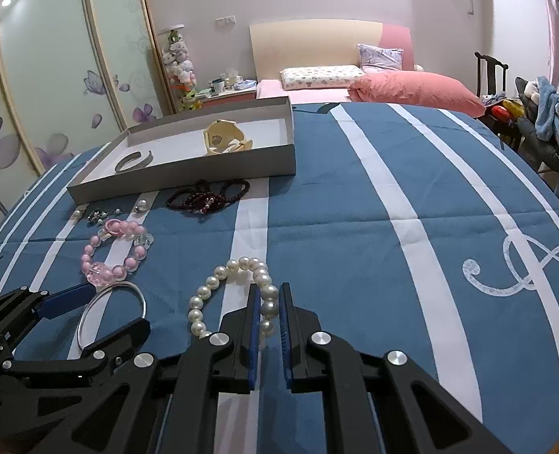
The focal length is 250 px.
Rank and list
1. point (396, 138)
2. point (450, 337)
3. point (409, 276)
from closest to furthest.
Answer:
point (450, 337) < point (409, 276) < point (396, 138)

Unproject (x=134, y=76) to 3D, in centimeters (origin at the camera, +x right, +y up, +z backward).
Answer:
(-110.1, 116.7, -138.4)

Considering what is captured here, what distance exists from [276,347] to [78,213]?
0.992ft

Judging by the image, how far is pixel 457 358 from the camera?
102 mm

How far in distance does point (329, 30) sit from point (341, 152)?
2065mm

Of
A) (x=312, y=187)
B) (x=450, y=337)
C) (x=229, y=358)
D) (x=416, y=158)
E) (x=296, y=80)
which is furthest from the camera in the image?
(x=296, y=80)

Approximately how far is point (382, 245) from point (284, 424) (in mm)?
137

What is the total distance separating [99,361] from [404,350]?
16.3 cm

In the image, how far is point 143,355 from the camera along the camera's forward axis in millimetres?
62

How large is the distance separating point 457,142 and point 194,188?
38.3 centimetres

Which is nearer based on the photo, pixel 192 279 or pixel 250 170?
pixel 192 279

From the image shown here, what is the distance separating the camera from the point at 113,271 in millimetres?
168

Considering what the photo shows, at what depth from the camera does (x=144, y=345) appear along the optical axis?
0.131 meters

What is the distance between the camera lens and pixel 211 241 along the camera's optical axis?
0.638 ft

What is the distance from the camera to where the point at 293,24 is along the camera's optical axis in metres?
1.543

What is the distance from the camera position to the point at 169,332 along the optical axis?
0.139 m

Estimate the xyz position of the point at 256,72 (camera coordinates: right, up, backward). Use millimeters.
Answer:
(-194, 1385, -1881)

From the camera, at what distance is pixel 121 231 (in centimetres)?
21.0

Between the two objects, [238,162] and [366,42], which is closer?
[238,162]

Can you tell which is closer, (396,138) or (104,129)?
(396,138)

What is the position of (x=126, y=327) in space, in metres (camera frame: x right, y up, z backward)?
(-0.091, -0.060, -0.117)

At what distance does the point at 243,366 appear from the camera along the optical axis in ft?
0.228

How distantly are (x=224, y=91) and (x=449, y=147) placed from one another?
1938 millimetres
